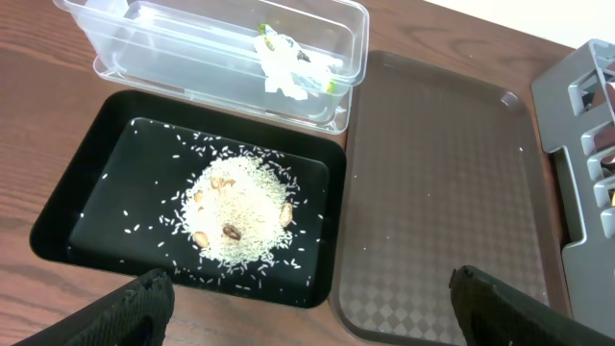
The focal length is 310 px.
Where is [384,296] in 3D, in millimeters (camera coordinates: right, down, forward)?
(83, 136, 344)

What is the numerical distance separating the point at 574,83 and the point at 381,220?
0.382 m

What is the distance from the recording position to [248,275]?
0.323 meters

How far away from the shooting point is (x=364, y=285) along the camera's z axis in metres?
0.345

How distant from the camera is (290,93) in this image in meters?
0.375

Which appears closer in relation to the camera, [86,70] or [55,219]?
[55,219]

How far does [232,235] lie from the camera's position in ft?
1.078

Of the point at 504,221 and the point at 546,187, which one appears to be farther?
the point at 546,187

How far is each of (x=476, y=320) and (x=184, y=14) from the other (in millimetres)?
493

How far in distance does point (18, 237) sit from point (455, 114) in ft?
1.827

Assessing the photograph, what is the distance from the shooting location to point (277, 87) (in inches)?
14.46

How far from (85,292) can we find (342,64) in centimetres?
39.8

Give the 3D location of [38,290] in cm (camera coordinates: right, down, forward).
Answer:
(-24.7, 10.7, 28.2)

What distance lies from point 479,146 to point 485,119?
2.24 inches

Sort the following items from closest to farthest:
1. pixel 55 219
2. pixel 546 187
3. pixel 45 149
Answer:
pixel 55 219, pixel 45 149, pixel 546 187

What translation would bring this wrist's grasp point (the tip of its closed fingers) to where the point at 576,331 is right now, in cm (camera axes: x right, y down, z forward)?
(5.2, -0.4, -3.7)

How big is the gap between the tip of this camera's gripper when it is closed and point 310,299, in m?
0.248

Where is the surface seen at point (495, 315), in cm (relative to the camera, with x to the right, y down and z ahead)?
(4.2, 3.2, 7.0)

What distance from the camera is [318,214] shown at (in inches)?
14.43

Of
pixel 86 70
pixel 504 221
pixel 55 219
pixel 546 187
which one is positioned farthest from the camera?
pixel 546 187

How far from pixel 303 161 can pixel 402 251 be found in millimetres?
161

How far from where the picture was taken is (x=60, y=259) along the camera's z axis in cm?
28.5

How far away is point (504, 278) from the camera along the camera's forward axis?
1.262 ft

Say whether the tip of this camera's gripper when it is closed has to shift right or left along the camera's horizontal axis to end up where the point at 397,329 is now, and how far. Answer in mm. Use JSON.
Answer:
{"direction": "right", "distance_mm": 95}

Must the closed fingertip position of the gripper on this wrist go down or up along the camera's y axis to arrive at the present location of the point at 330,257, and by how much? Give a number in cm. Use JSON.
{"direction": "down", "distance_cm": 5.4}

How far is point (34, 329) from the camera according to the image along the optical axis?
27.0 centimetres

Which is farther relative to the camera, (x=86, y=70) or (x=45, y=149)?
(x=86, y=70)
